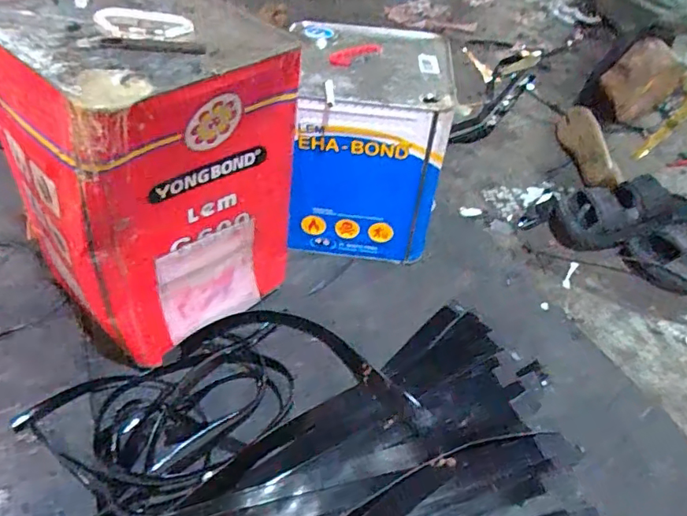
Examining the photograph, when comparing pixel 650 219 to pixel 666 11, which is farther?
pixel 666 11

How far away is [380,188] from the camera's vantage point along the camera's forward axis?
2.240 feet

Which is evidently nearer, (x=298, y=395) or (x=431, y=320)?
(x=298, y=395)

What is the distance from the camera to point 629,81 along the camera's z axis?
41.30 inches

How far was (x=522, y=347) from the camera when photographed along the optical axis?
674 mm

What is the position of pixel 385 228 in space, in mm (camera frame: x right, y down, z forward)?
(61, -43, 729)

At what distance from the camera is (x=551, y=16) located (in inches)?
60.65

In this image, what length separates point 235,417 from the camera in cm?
57.2

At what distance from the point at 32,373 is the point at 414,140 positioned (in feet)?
1.744

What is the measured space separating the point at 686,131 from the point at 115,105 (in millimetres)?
1193

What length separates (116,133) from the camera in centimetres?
40.0

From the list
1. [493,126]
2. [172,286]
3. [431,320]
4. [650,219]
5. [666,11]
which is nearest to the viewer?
[172,286]

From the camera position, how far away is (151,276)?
56.3cm

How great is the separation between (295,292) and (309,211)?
119 millimetres

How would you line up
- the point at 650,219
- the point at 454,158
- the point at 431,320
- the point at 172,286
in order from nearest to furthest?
the point at 172,286 < the point at 431,320 < the point at 650,219 < the point at 454,158

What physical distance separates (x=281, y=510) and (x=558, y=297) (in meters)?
0.498

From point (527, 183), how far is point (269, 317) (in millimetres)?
560

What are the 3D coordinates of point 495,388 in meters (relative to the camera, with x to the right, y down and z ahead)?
(0.188, 0.162, 0.626)

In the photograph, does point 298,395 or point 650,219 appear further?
point 650,219

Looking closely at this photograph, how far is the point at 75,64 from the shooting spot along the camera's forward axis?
432 millimetres

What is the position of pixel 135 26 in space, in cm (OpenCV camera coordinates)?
(-20.2, -22.5, 49.1)

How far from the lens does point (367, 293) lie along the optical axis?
72.2 cm

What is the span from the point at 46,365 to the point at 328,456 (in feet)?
1.152
